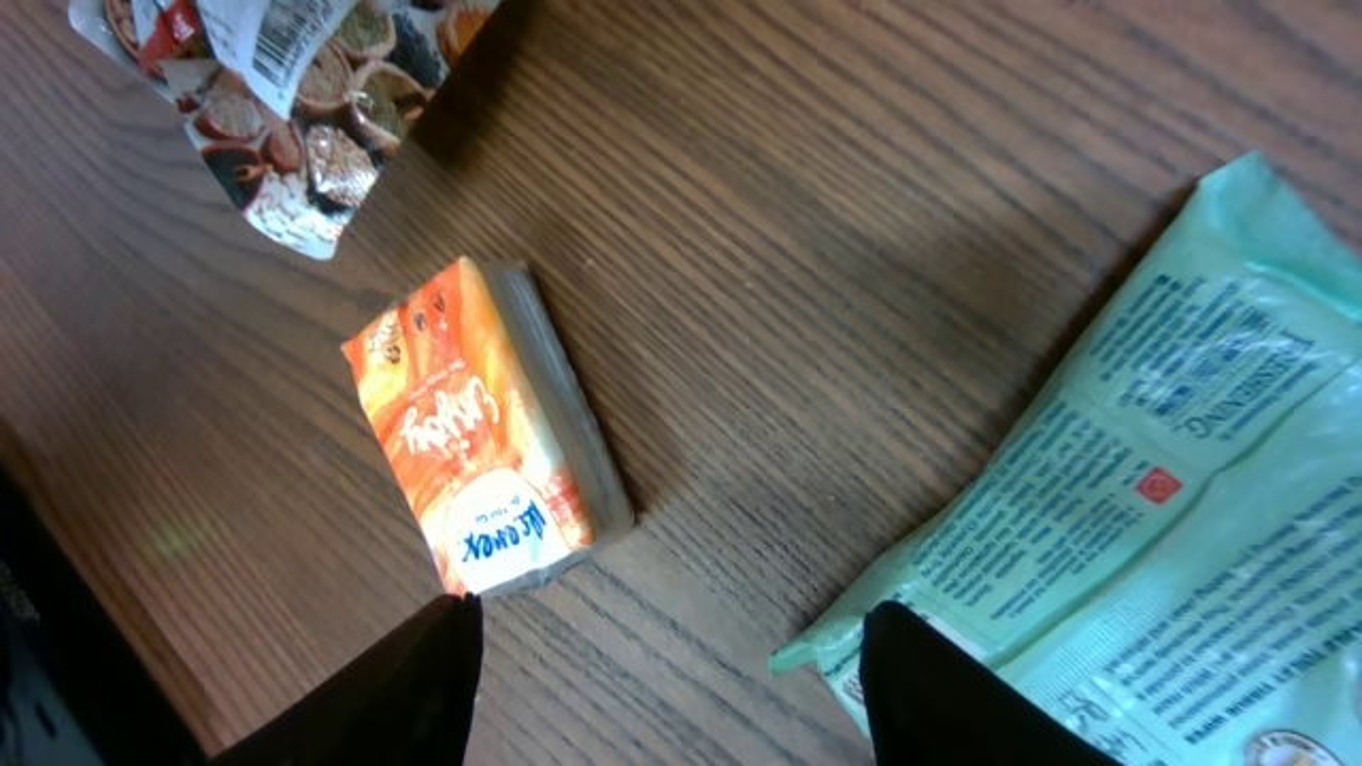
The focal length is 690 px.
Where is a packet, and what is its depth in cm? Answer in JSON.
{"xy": [471, 394], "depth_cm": 16.4}
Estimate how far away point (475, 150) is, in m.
0.190
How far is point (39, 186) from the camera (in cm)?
28.1
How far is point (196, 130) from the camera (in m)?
0.175
